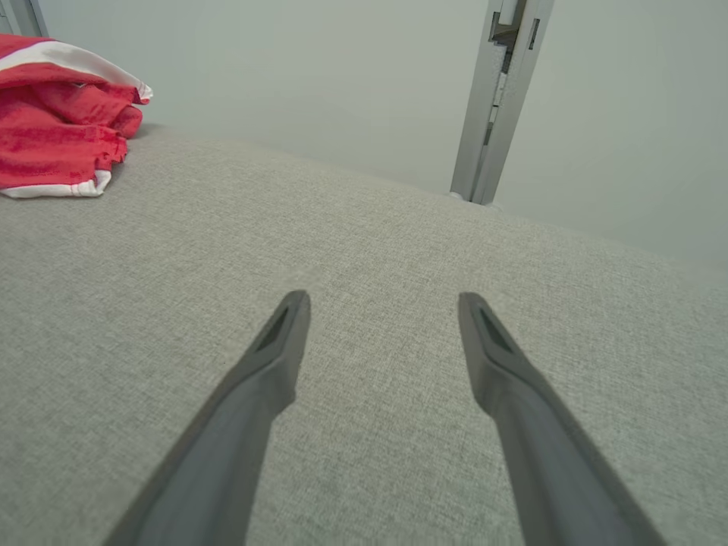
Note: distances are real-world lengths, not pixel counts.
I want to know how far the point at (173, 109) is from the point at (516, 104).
Approximately 69.0 cm.
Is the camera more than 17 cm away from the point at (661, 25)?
yes
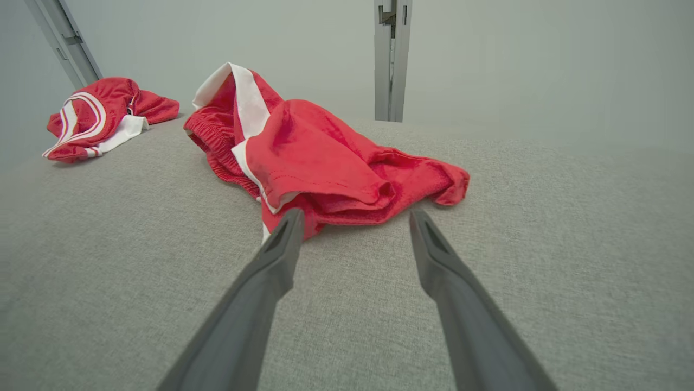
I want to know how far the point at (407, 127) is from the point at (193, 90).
Approximately 76.1 cm.
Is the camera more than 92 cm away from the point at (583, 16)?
no
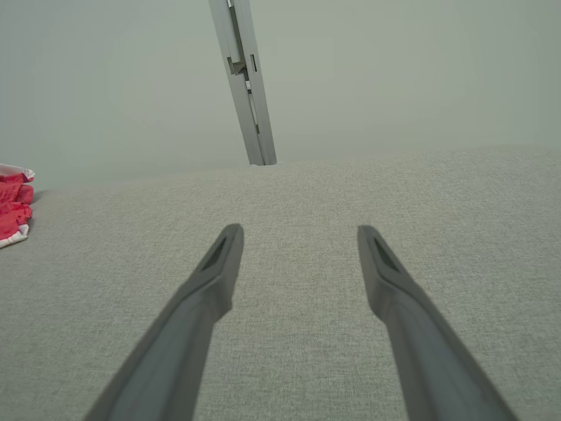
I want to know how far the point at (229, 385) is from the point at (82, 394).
Approximately 10.5 cm.
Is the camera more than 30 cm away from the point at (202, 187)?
yes
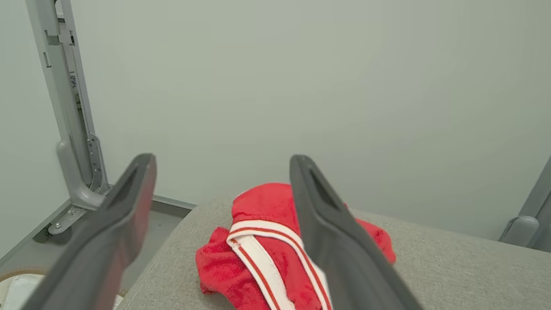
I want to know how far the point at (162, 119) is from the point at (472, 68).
Approximately 60.3 cm.
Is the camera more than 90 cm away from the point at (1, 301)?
no
